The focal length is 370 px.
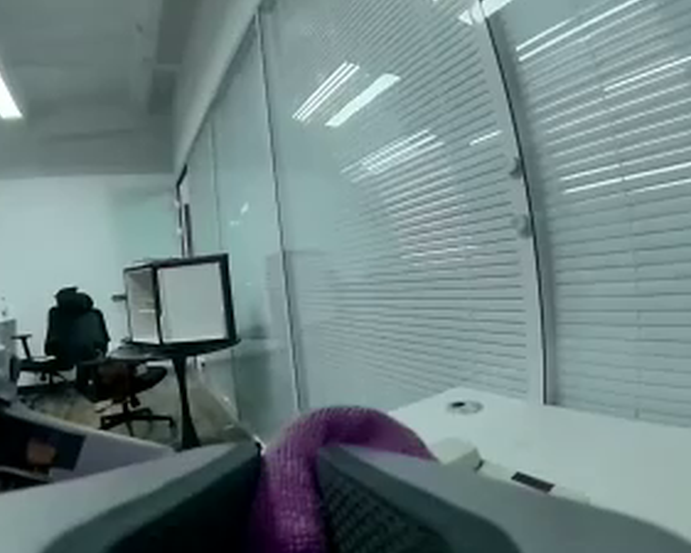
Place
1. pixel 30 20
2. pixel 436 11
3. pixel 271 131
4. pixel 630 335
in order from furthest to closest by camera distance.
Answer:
pixel 30 20 > pixel 271 131 > pixel 436 11 > pixel 630 335

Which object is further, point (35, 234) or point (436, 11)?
point (35, 234)

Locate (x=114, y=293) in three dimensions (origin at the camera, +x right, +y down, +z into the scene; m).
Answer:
(-2.680, 0.221, 3.826)

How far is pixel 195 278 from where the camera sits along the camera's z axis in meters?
1.76

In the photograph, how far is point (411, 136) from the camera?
879mm

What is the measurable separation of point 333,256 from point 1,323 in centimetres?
408.6

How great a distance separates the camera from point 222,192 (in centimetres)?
238.6

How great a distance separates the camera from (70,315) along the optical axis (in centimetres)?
262.5

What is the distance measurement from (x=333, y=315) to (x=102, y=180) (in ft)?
13.25

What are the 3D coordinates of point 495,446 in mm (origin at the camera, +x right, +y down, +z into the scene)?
(223, 246, 514)

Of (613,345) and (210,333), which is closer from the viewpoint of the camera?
(613,345)

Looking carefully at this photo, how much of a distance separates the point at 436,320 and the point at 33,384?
4495mm

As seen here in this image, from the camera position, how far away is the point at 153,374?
8.116 feet

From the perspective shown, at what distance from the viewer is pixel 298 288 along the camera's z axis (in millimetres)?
1505

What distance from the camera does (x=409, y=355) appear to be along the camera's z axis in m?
0.97

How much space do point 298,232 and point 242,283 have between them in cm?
86.4

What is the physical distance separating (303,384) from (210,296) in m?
0.65

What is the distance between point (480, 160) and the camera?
0.72 m

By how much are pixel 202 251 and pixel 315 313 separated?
2.19 metres

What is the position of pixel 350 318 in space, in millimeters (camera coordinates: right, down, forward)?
(17, 135, 1202)

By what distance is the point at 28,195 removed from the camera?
332.1 centimetres

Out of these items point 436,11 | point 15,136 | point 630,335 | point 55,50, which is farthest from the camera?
point 15,136
